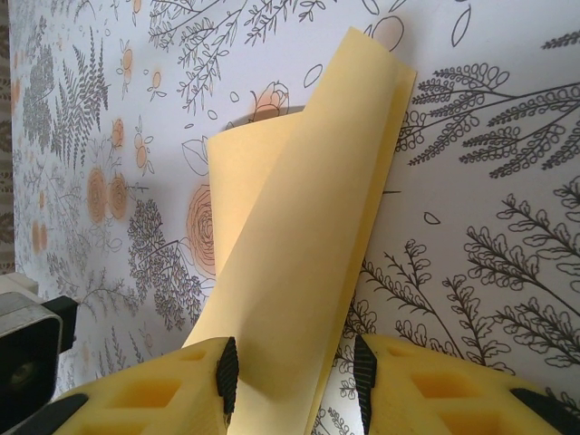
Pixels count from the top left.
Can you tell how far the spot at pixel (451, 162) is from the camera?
81 millimetres
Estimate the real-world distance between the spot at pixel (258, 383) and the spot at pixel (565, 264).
82 millimetres
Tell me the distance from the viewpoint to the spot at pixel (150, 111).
186 millimetres
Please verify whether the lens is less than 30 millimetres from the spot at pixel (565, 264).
no
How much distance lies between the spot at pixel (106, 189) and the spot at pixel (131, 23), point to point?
105 millimetres
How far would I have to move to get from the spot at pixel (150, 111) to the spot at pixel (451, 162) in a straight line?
159 millimetres
